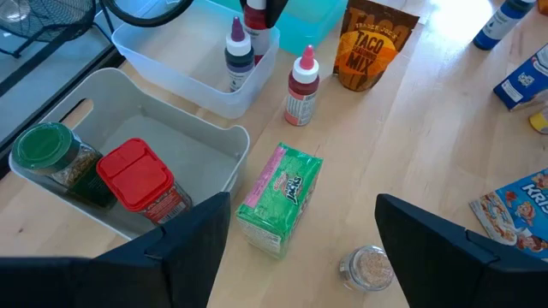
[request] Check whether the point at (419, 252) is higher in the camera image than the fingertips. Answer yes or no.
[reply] No.
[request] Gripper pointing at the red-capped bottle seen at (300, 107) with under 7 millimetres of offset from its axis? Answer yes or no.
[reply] No
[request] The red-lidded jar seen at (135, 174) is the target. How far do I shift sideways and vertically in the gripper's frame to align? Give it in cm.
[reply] It's 13.5 centimetres left and 4.3 centimetres down in the gripper's frame.
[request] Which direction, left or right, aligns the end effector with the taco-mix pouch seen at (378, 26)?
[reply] Right for the taco-mix pouch seen at (378, 26).
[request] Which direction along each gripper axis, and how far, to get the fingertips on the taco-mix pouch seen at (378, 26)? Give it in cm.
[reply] The TCP reaches the taco-mix pouch seen at (378, 26) after a tool-frame translation of 10.6 centimetres right, 8.9 centimetres up and 25.3 centimetres forward.
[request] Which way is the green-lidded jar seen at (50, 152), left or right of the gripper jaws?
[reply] Left, no doubt.
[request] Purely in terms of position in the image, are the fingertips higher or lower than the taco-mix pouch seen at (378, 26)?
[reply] In the image, the fingertips appear lower than the taco-mix pouch seen at (378, 26).
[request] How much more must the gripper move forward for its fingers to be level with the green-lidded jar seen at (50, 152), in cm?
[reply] That'd be 11.1 centimetres.
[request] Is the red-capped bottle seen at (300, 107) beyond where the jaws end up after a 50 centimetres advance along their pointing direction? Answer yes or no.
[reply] No
